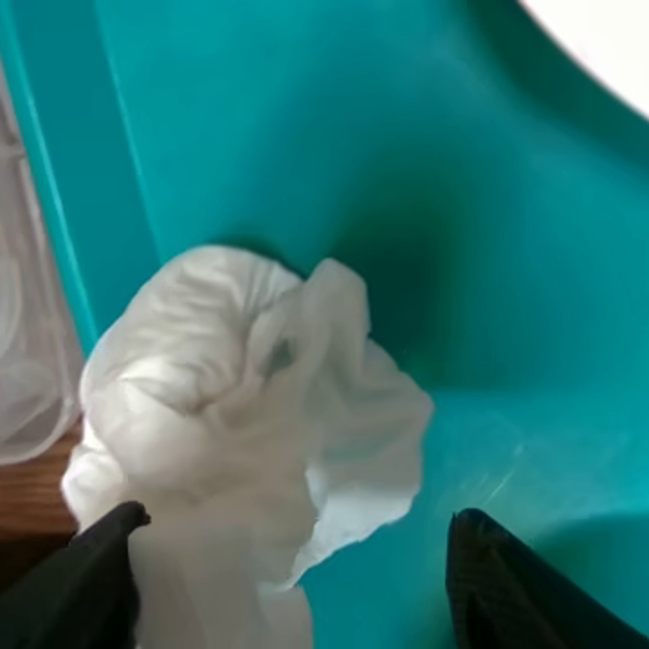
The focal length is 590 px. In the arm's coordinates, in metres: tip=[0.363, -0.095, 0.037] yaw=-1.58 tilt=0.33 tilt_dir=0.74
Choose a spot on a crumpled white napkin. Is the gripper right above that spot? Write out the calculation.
Crumpled white napkin: at (249, 415)
Spot straight below the gripper: (301, 523)
Error right in the picture ≈ -0.011 m
Error up in the picture ≈ 0.016 m
Picture right, in the arm's axes = (cos(yaw), sin(yaw)) = (cos(-1.58), sin(-1.58)) = (-0.009, -1.000)
Picture up, in the arm's axes = (-sin(yaw), cos(yaw)) = (1.000, -0.009)
Move = error right × picture right + error up × picture up = -0.011 × (-0.009, -1.000) + 0.016 × (1.000, -0.009) = (0.016, 0.011) m
Goal = tip + move = (0.363, -0.095) + (0.016, 0.011) = (0.379, -0.084) m
Length of the move = √(0.016² + 0.011²) = 0.019 m
Lined up (within 0.02 m)? 0.019 < 0.02, so yes
